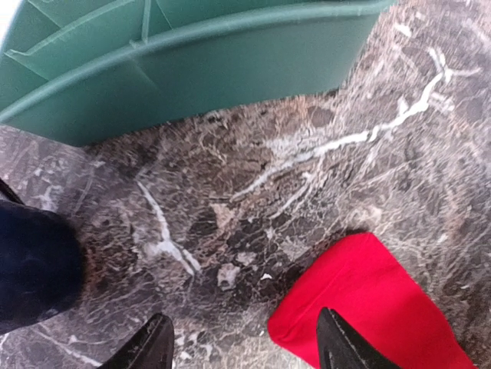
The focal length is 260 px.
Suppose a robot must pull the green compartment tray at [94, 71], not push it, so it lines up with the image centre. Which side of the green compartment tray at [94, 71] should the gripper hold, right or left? right
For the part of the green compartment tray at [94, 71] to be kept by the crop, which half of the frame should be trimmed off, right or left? right
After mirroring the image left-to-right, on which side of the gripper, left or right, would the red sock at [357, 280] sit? left
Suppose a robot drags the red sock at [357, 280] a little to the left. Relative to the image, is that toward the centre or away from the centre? toward the centre
